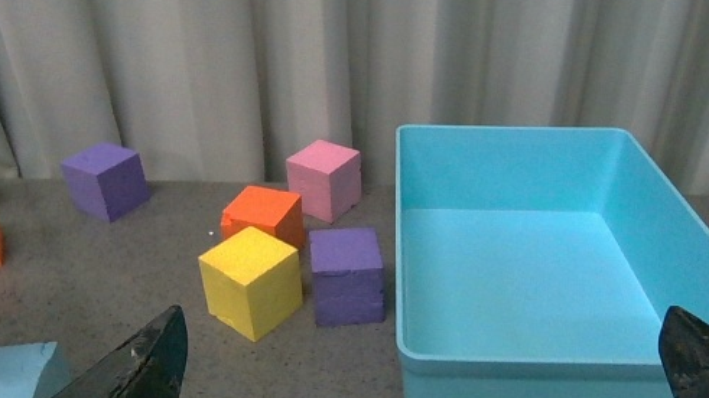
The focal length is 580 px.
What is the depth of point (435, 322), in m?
0.491
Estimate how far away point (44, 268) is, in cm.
56.6
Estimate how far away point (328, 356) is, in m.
0.459
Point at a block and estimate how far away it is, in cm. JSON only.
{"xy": [253, 287], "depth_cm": 45.1}
